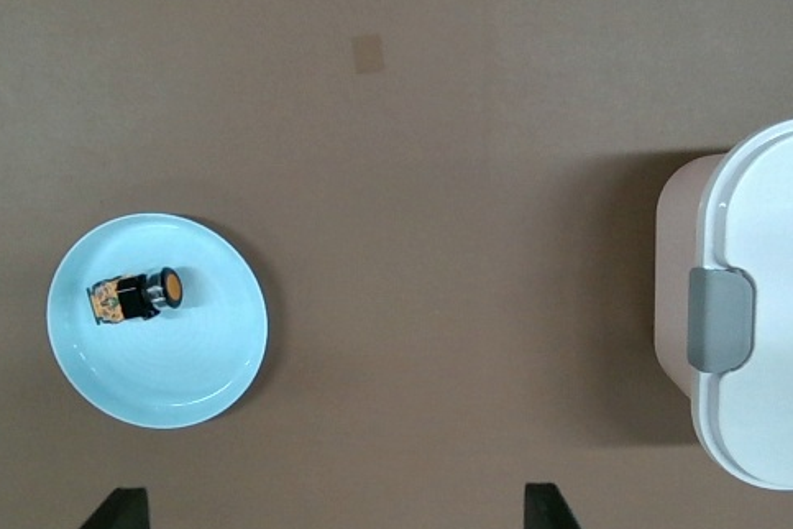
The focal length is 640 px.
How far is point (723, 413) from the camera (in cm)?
39.2
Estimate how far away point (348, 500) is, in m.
0.575
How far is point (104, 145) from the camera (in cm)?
52.7
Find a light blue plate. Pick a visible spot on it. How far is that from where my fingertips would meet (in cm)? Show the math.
Where the fingertips would meet: pixel (341, 499), depth ≈ 16.4 cm
Light blue plate: pixel (169, 370), depth ≈ 55.5 cm
Ahead = object depth − fingertip depth = 55.5 − 16.4 = 39.1 cm
Right of the fingertips ≈ -17.4 cm
Down from the fingertips ≈ 3.6 cm
Straight-line distance = √(ahead² + right² + down²) = √(39.1² + (-17.4)² + 3.6²) = 42.9 cm
